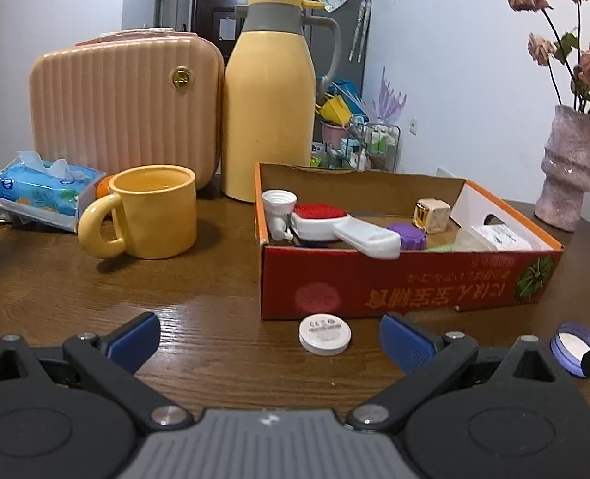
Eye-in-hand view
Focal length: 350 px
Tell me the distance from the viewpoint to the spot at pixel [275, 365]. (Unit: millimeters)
242 millimetres

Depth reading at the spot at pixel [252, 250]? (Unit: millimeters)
388 millimetres

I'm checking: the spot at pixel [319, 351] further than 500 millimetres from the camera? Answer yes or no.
no

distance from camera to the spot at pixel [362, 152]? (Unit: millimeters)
2065 millimetres

